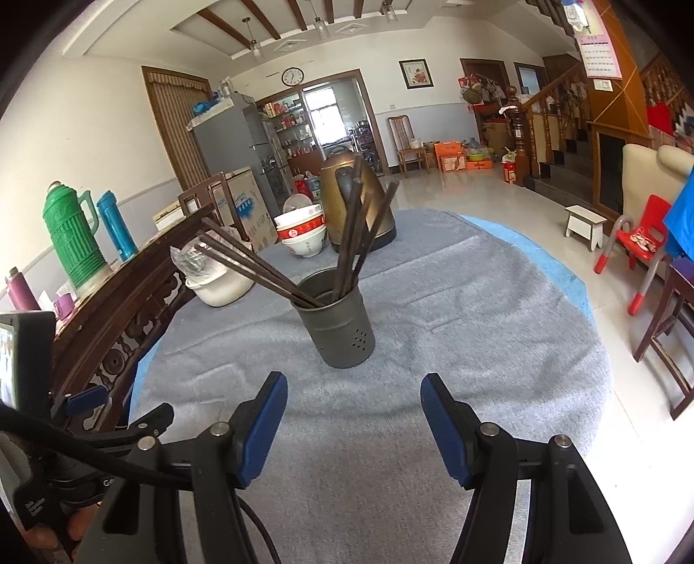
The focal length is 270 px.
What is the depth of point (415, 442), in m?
0.226
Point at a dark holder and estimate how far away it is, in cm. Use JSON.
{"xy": [338, 328], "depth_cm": 28.9}
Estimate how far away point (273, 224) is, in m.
2.687
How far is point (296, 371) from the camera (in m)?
0.346
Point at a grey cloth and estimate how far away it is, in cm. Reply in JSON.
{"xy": [355, 482], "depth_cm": 20.8}
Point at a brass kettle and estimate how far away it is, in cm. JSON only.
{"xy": [336, 177], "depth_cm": 45.3}
